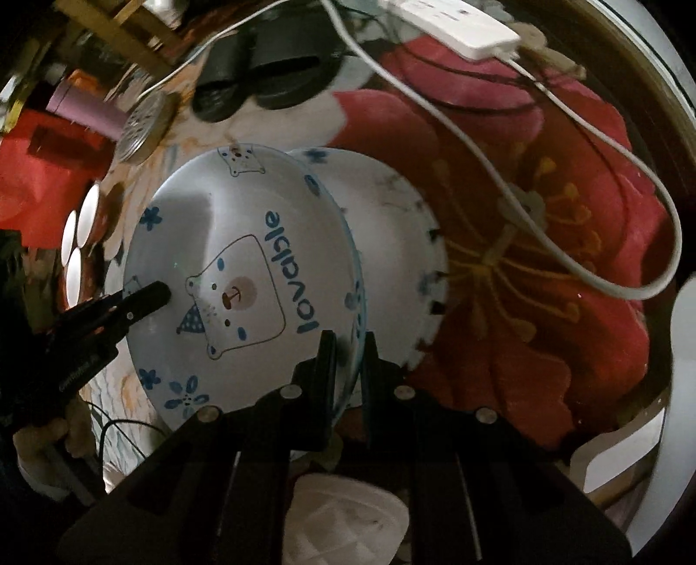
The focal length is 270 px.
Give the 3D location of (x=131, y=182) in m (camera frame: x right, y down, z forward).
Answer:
(-0.353, -0.158, 0.321)

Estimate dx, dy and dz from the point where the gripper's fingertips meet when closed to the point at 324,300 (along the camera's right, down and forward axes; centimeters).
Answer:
(-1.1, -2.5, 0.6)

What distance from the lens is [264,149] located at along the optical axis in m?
0.120

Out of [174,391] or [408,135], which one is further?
[408,135]

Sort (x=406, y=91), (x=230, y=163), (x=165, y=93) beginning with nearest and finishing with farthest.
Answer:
(x=230, y=163), (x=406, y=91), (x=165, y=93)

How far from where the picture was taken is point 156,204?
5.81 inches

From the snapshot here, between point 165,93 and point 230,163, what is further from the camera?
point 165,93

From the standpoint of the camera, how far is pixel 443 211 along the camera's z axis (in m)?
0.193

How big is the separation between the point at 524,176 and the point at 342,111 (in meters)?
0.178

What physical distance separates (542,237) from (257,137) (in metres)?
0.276

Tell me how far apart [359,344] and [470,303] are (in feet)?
0.385

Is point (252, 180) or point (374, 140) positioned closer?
point (252, 180)

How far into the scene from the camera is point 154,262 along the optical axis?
16.4 centimetres

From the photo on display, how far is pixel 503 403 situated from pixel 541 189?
17.9cm

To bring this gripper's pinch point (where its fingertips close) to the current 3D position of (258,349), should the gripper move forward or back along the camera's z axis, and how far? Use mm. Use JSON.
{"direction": "forward", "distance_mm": 23}

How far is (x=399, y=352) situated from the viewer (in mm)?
151

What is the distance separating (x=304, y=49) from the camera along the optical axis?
20.3 centimetres

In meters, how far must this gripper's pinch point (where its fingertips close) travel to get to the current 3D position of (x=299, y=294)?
0.039

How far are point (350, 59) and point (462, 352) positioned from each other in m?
0.318

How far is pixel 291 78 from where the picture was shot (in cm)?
23.4

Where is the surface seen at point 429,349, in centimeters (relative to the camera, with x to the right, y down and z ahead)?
(6.4, 5.4, 18.8)

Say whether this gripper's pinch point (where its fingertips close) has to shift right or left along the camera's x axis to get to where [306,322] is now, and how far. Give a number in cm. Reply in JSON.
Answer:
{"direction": "left", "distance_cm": 2.1}

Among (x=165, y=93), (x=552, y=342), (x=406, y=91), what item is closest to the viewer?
(x=552, y=342)

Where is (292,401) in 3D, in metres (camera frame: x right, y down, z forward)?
(-0.016, 0.039, 0.076)

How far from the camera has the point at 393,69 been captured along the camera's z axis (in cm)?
21.5

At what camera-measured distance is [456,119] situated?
0.195m

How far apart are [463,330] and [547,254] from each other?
94mm
